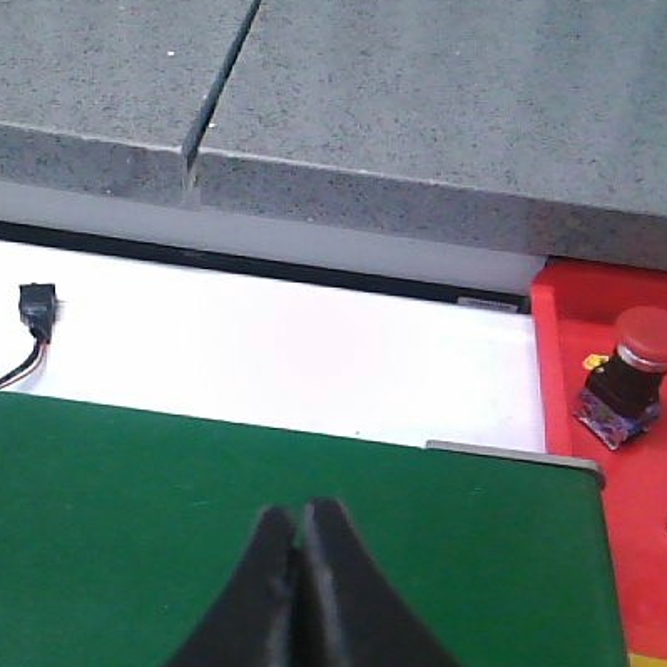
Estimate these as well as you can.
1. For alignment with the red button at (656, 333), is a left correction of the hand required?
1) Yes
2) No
2) No
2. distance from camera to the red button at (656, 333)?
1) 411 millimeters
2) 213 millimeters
1) 411 millimeters
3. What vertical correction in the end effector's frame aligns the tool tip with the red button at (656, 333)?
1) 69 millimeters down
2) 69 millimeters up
1) 69 millimeters down
